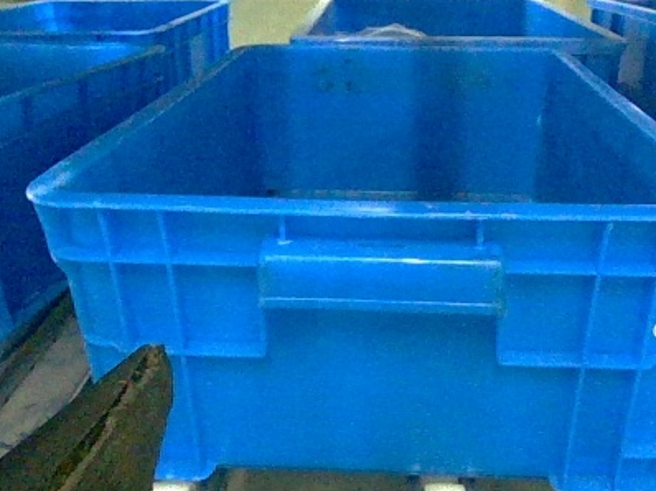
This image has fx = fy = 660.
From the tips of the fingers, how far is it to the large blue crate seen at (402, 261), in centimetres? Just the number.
16.8

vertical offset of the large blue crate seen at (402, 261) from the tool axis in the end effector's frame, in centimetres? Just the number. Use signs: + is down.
7.9

